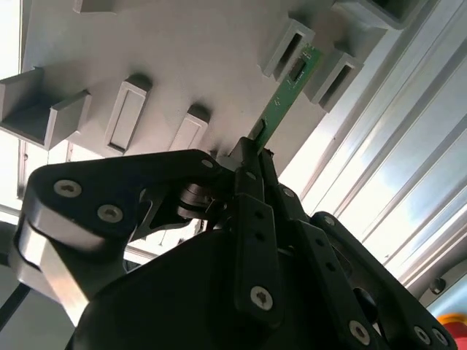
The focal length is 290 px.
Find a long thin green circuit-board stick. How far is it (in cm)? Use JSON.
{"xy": [292, 85], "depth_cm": 15.5}
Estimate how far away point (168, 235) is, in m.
0.292
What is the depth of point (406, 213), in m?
0.263
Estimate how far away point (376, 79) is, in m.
0.204
